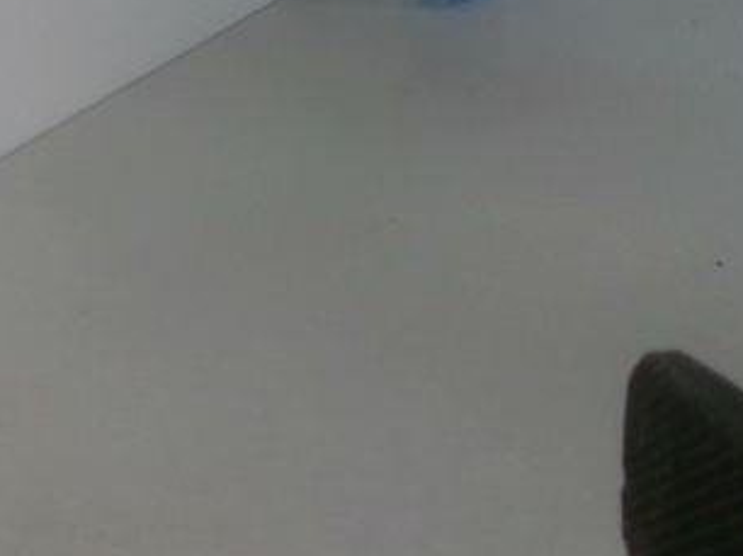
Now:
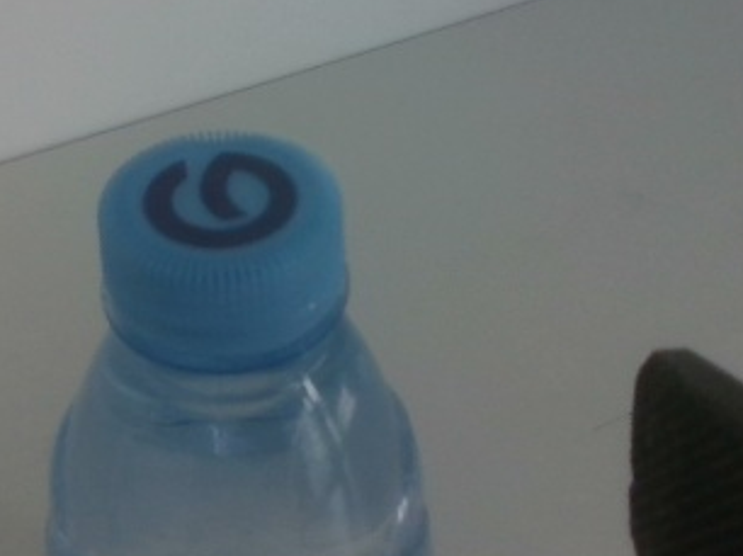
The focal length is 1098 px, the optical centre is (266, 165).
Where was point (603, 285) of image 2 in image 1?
[401, 155]
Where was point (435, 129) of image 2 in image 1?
[300, 70]
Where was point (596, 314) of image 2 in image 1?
[395, 175]
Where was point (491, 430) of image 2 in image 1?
[333, 256]
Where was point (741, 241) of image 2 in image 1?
[486, 108]
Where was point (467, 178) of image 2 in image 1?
[321, 101]
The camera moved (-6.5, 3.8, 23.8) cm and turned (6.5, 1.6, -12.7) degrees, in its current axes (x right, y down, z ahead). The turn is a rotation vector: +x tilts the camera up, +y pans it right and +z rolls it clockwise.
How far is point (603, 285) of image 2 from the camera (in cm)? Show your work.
In image 1: (401, 155)
Lens distortion: small
With the camera's turn undone = (401, 155) rotated by (-6.5, -1.6, 12.7) degrees = (356, 306)
Shift in x = 356 − 603 = -247 px
Pixels from centre = 356 − 266 = 90 px
Depth = (focal length × move right − pixels from centre × move ahead) / shift = (1098 × (-6.5) − 90 × 23.8) / (-247) = (-7137 − 2142) / (-247) = -9279 / (-247) = 37.6 cm
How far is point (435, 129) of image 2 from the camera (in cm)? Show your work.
In image 1: (300, 70)
Lens distortion: small
With the camera's turn undone = (300, 70) rotated by (-6.5, -1.6, 12.7) degrees = (276, 200)
Shift in x = 276 − 435 = -159 px
Pixels from centre = 276 − 266 = 10 px
Depth = (focal length × move right − pixels from centre × move ahead) / shift = (1098 × (-6.5) − 10 × 23.8) / (-159) = (-7137 − 238) / (-159) = -7375 / (-159) = 46.4 cm
